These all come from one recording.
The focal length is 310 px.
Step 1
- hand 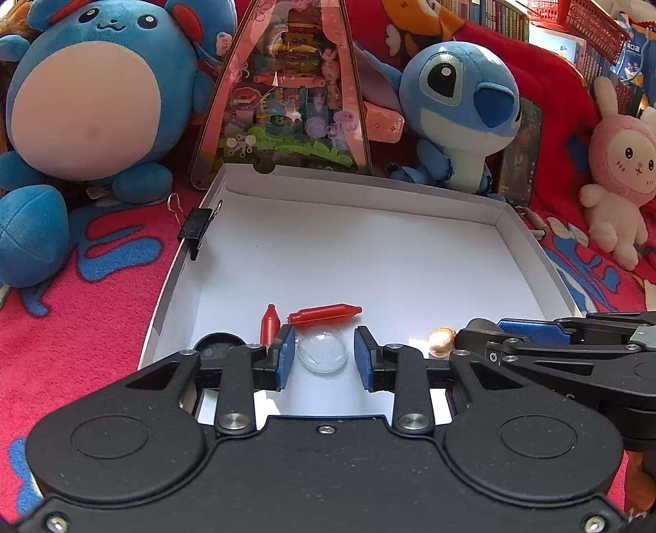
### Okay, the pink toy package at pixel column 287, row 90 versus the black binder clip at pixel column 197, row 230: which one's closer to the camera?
Of the pink toy package at pixel column 287, row 90 and the black binder clip at pixel column 197, row 230, the lower depth value goes to the black binder clip.

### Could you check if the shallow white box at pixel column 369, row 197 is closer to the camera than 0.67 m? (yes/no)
yes

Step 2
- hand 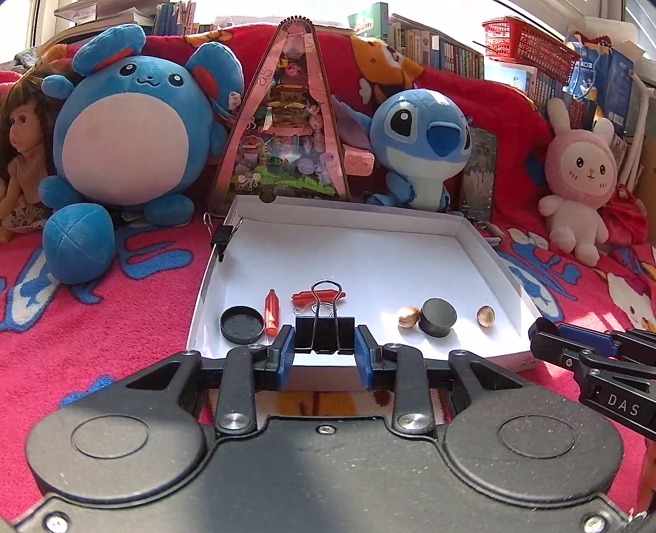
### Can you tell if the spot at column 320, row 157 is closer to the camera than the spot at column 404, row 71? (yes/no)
yes

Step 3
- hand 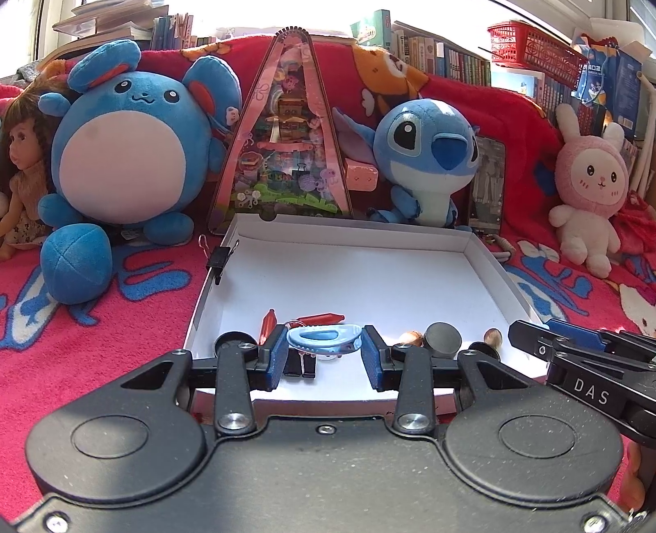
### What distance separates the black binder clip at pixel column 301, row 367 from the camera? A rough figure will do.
From the lens, the black binder clip at pixel column 301, row 367 is about 0.21 m away.

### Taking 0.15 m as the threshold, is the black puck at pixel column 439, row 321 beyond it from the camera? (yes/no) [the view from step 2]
yes

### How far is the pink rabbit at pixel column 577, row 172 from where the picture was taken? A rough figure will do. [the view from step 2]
The range from the camera to the pink rabbit at pixel column 577, row 172 is 0.40 m.

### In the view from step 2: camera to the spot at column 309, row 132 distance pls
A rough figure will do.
The distance from the camera to the spot at column 309, row 132 is 0.34 m.

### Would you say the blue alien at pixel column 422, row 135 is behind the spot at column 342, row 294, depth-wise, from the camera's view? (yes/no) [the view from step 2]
yes

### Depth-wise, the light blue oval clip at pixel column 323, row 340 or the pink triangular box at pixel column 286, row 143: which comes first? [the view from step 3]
The nearer to the camera, of the light blue oval clip at pixel column 323, row 340 and the pink triangular box at pixel column 286, row 143, is the light blue oval clip.

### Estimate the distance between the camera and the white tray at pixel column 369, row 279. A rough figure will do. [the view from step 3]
The distance between the camera and the white tray at pixel column 369, row 279 comes out to 0.32 m.

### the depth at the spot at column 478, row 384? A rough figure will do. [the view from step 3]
Seen from the camera, the spot at column 478, row 384 lies at a depth of 0.07 m.

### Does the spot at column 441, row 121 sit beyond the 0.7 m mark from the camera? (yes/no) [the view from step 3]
no

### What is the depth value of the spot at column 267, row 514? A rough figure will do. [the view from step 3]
The distance between the camera and the spot at column 267, row 514 comes out to 0.04 m.

